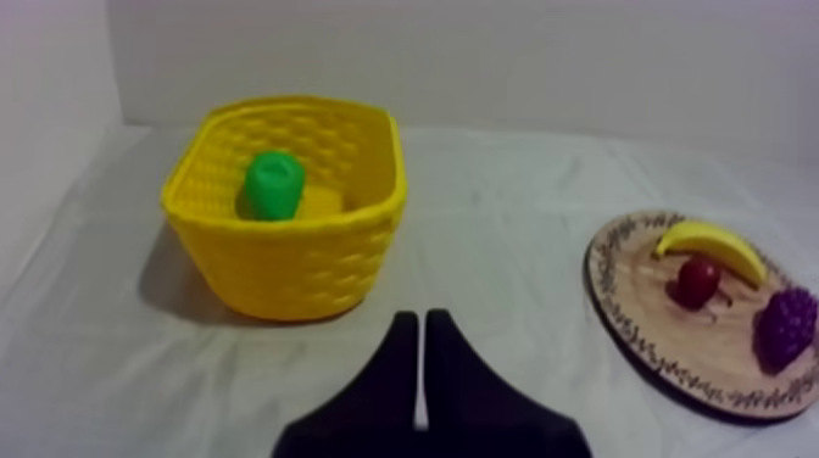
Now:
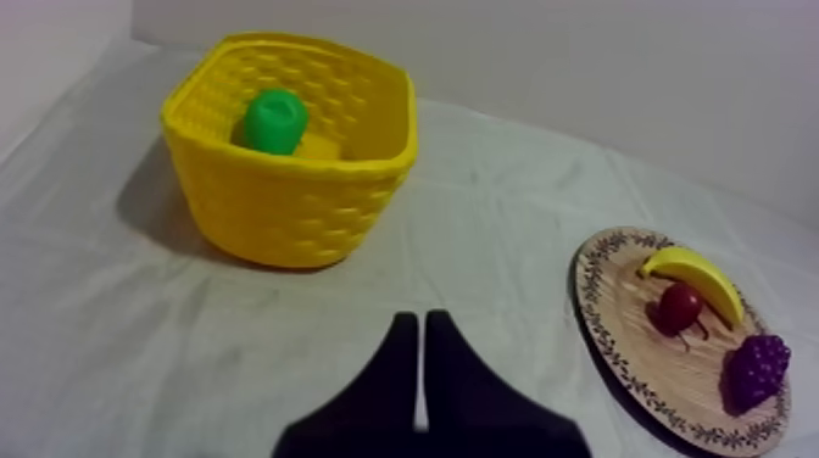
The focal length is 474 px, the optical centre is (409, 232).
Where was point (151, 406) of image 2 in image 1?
out of view
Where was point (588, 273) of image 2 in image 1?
[601, 266]
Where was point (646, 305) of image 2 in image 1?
[665, 284]
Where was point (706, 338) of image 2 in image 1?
[730, 304]
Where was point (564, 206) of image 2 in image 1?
[569, 205]
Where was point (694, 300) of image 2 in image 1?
[711, 270]
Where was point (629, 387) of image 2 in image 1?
[659, 370]
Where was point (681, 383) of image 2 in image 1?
[713, 354]
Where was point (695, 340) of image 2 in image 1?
[720, 309]
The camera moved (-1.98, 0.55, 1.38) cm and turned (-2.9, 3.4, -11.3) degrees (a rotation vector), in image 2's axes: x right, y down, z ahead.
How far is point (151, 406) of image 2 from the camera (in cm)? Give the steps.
In image 1: out of view, so can't triangulate
Depth by eye: about 24.7 cm
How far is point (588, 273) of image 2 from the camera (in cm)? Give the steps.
In image 1: (601, 266)
Lens distortion: too large to triangulate
Depth by eye: about 46.2 cm
